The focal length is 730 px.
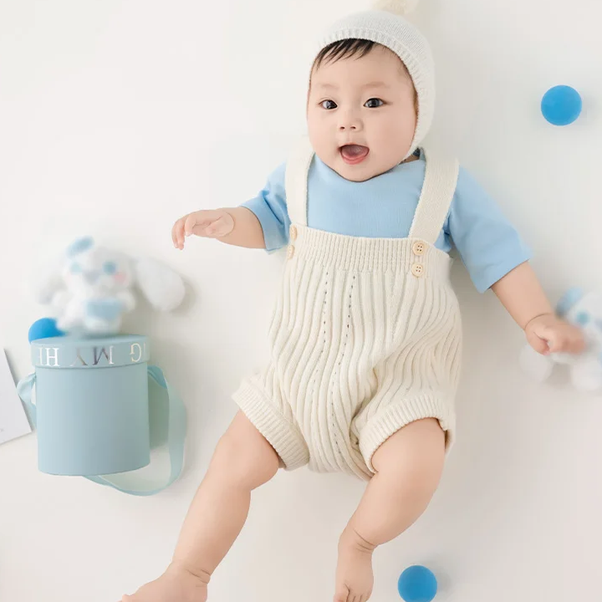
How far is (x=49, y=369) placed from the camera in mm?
1111

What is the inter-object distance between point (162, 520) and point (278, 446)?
1.03ft

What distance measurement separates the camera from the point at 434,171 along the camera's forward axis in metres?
1.03

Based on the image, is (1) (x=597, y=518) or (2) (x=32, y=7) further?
(2) (x=32, y=7)

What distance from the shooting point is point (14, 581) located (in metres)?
1.26

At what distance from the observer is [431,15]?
1.11m

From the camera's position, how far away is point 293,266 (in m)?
1.07

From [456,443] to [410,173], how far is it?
41cm

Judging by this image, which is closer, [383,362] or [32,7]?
[383,362]

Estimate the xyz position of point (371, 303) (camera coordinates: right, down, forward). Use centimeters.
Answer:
(10, 0, 101)

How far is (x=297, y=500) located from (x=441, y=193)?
53 centimetres

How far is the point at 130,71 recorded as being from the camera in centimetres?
124

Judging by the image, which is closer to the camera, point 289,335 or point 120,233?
point 289,335

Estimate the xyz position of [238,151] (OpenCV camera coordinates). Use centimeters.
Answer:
(-10, -25, 119)

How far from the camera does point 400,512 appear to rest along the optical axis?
0.93 m

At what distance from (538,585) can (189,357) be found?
2.11ft

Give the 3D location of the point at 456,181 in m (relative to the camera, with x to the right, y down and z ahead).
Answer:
(0.22, -0.17, 1.03)

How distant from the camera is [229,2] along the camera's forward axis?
1.19 meters

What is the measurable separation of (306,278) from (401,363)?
0.18 metres

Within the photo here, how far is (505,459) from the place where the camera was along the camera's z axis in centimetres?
109

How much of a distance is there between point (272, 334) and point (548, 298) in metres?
0.41
